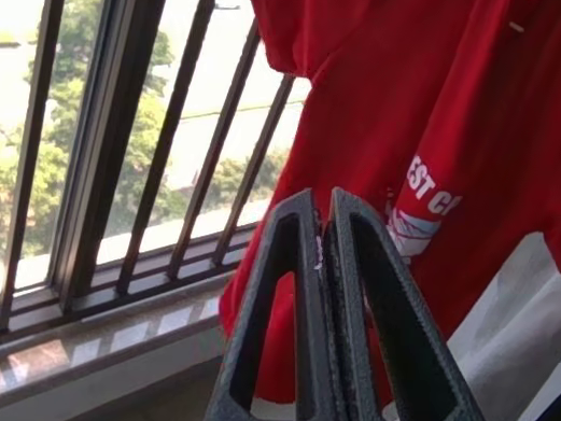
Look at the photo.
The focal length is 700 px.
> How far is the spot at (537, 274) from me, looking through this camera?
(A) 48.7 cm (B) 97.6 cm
(B)
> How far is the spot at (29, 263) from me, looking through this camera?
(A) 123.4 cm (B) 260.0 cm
(A)
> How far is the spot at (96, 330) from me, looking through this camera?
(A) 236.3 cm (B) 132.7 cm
(B)
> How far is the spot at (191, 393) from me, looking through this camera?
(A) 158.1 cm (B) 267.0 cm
(A)
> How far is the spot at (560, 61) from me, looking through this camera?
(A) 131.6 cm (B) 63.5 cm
(B)
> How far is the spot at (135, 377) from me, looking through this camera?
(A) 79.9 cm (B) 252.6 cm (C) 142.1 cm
(C)
